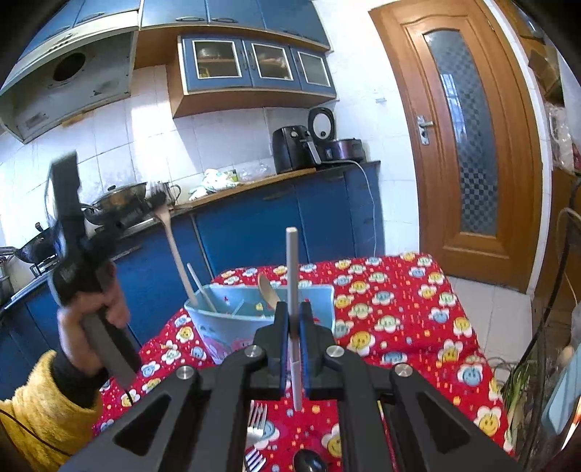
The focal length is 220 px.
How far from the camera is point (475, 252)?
102.3cm

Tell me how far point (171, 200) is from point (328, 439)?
45.17 inches

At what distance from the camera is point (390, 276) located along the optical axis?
427 millimetres

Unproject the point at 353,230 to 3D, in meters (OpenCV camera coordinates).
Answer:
(0.376, -0.134, 1.307)

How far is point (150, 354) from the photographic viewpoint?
330 millimetres

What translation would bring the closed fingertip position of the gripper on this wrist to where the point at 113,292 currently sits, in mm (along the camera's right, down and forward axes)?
(-168, 1, 29)

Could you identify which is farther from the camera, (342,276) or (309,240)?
(309,240)

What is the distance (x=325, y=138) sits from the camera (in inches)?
57.11

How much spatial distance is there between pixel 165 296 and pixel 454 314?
81.4cm

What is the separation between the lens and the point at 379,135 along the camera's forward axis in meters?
1.273

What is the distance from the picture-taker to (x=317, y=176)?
3.452 ft

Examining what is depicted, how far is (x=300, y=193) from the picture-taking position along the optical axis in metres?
0.999

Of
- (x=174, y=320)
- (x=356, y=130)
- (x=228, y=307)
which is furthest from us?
(x=356, y=130)

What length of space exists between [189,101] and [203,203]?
63.8 centimetres

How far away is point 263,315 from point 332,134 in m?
1.559

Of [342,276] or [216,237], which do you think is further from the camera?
[216,237]

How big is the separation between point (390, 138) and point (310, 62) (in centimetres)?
77.2

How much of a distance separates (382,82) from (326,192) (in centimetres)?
90.9

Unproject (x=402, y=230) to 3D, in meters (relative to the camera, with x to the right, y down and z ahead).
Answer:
(0.792, -0.157, 1.436)

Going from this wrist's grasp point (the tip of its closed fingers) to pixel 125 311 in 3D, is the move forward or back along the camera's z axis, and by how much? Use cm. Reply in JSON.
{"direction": "forward", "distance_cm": 3.9}

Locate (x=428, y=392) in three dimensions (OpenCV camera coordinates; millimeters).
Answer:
(43, 44, 50)

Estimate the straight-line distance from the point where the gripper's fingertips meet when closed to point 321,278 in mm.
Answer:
365

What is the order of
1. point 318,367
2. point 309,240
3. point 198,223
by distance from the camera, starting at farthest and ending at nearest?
1. point 309,240
2. point 198,223
3. point 318,367

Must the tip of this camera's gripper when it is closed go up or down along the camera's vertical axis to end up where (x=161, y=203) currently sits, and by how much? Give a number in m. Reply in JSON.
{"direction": "up", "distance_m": 0.095}

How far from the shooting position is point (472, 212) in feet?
3.231

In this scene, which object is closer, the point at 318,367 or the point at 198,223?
the point at 318,367

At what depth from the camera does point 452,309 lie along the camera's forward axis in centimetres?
28.4
